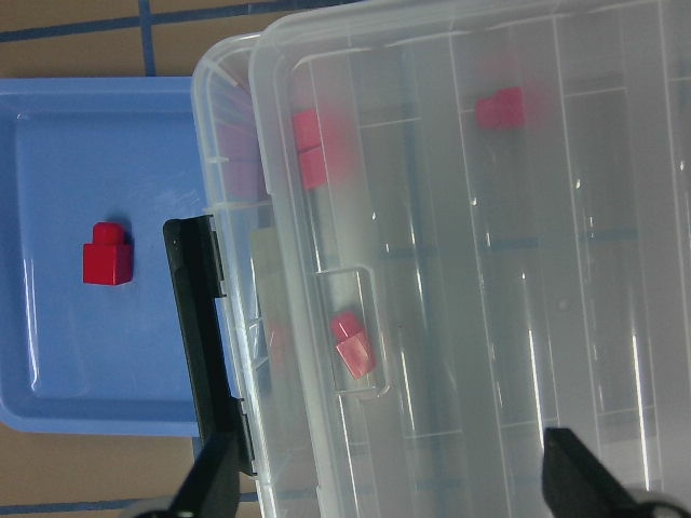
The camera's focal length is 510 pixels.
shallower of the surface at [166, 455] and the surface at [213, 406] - The surface at [213, 406]
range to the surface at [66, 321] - 51.7 cm
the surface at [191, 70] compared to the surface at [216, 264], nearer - The surface at [216, 264]
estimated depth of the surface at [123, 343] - 51.7 cm
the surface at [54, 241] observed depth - 50.7 cm
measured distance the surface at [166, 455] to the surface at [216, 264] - 31.7 cm
